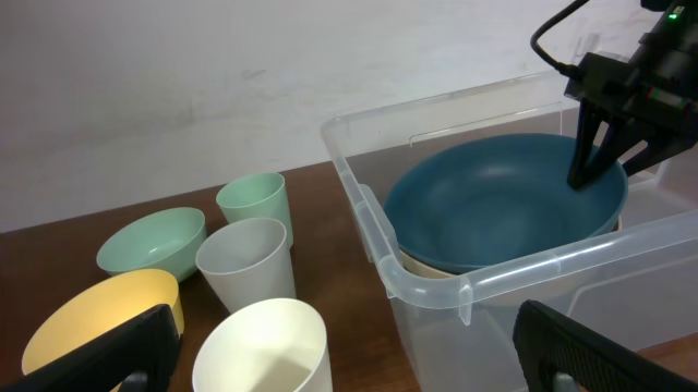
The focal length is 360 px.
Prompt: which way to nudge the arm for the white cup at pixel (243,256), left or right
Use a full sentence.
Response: For alignment with the white cup at pixel (243,256), the direction of travel is left.

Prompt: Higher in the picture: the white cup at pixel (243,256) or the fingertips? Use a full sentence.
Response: The white cup at pixel (243,256) is higher in the picture.

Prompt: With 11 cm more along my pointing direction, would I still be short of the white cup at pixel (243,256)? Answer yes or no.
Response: Yes.

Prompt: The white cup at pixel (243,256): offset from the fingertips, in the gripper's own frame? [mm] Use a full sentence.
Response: The hand-frame displacement from the fingertips to the white cup at pixel (243,256) is 100 mm to the left, 124 mm down and 203 mm forward.

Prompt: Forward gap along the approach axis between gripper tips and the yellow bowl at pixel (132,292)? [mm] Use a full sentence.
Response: Projected onto the approach axis, the distance from the fingertips to the yellow bowl at pixel (132,292) comes to 193 mm.

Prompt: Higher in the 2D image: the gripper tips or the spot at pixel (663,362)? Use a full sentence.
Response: In the 2D image, the gripper tips appear higher than the spot at pixel (663,362).

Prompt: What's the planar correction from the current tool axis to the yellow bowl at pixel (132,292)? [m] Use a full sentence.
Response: In the gripper's frame, pointing the fingers straight at the yellow bowl at pixel (132,292) calls for a shift of 0.211 m to the left and 0.160 m down.

